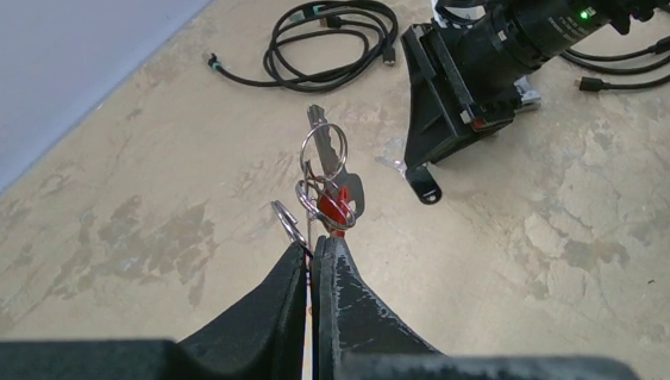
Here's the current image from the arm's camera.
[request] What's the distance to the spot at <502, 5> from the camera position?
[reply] 368 millimeters
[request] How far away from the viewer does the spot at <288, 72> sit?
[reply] 643 millimeters
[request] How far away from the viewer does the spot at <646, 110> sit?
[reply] 475 millimeters
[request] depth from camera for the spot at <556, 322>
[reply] 377 millimeters
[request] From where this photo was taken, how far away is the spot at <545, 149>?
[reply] 474 millimeters
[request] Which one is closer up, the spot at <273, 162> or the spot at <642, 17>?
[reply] the spot at <642, 17>
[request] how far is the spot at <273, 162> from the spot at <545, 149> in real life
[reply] 274 millimeters
